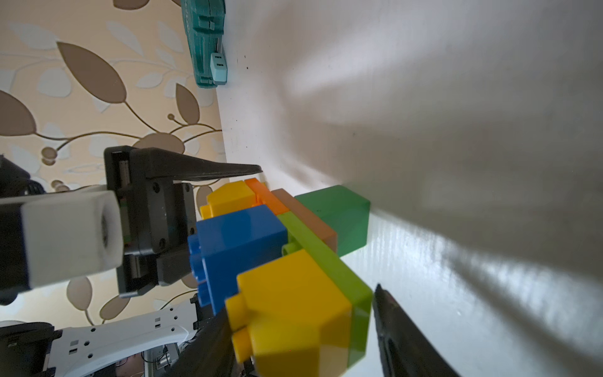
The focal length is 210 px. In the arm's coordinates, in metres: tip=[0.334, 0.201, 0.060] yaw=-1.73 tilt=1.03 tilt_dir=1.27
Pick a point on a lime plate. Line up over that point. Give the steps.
Lime plate: pixel (322, 258)
Going straight down, the gripper lands at: (391, 261)
Error right in the picture ≈ 0.004 m
Error up in the picture ≈ 0.025 m
Picture right, in the arm's axes = (cos(yaw), sin(yaw)) = (cos(-1.73), sin(-1.73)) = (-0.159, -0.987)
Picture up, in the arm's axes = (-sin(yaw), cos(yaw)) = (0.987, -0.159)
Move = error right × picture right + error up × picture up = 0.004 × (-0.159, -0.987) + 0.025 × (0.987, -0.159) = (0.024, -0.008) m
Goal = tip + move = (0.334, 0.201) + (0.024, -0.008) = (0.358, 0.193) m
Distance to move = √(0.024² + (-0.008)²) = 0.025 m
Lined up already (within 0.02 m)? 0.025 ≥ 0.02, so no
